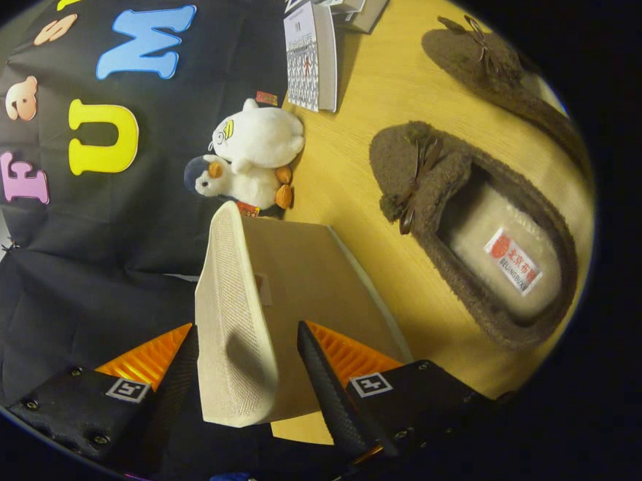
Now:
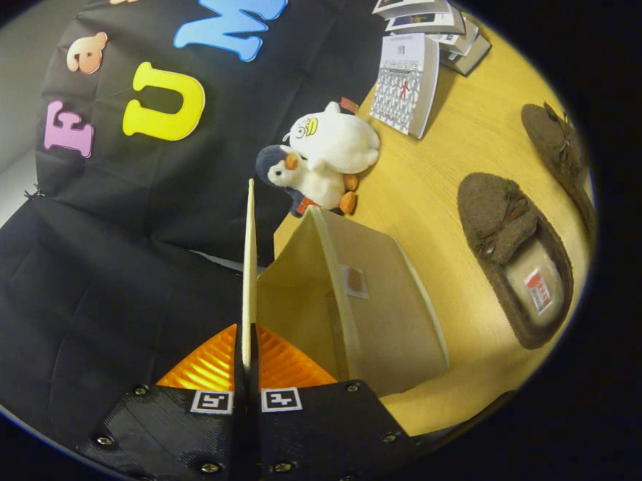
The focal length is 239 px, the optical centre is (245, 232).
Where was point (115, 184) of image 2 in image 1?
[78, 223]
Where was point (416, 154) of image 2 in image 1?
[336, 129]
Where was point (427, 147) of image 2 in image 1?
[344, 119]
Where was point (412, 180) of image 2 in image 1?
[337, 157]
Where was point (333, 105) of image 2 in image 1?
[249, 102]
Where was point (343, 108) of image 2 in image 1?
[260, 102]
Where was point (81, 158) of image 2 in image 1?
[41, 205]
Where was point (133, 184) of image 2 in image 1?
[94, 220]
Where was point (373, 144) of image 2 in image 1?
[296, 131]
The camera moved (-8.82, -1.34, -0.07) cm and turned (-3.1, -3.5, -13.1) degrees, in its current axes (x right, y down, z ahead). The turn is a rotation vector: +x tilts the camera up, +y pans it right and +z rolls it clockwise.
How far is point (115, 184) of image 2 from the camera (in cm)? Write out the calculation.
Match in image 1: (78, 223)
Lens distortion: too large to triangulate
Depth by eye ~ 92.3 cm
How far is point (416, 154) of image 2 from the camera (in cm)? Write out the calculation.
Match in image 1: (336, 129)
Lens distortion: too large to triangulate
Depth by eye ~ 31.4 cm
